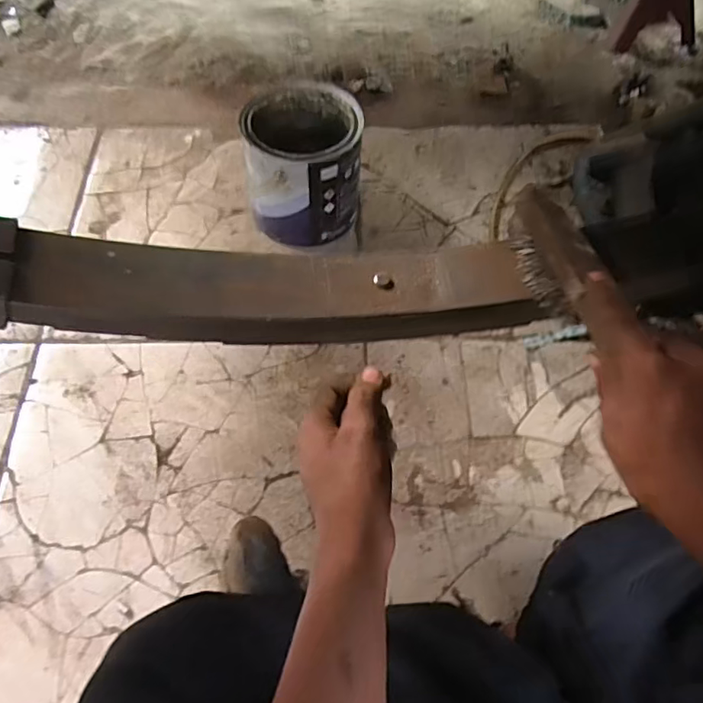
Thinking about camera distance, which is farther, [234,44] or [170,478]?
[234,44]

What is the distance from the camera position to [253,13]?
974 mm

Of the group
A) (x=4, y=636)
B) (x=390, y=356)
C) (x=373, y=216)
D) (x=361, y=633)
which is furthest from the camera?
(x=373, y=216)

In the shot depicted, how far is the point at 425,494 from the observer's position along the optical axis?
59.7 centimetres

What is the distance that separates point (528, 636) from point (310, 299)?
31.5 centimetres

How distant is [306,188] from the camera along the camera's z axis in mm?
657

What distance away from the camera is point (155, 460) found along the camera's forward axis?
606mm

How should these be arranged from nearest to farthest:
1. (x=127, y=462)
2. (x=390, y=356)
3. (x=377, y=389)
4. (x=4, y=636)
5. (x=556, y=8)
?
(x=377, y=389), (x=4, y=636), (x=127, y=462), (x=390, y=356), (x=556, y=8)

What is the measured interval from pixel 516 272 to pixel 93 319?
1.021ft

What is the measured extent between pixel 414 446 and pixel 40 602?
39.7cm

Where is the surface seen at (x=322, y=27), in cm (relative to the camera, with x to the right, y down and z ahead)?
(-5.0, -55.9, 95.8)

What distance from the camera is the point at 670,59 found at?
0.960 m

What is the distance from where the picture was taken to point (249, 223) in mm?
778

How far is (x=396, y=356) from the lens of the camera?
2.232 ft

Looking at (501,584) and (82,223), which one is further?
(82,223)

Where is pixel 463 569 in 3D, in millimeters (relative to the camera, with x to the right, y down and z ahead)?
(112, 218, 558)

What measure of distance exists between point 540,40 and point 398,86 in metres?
0.279

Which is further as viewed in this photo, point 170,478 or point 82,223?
point 82,223

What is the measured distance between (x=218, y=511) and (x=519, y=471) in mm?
326

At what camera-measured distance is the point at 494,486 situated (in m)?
0.603

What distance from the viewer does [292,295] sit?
0.415 meters

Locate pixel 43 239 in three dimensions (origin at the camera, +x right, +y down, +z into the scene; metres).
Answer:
(-0.202, -0.074, 0.366)

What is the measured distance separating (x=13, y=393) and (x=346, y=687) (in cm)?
51.8
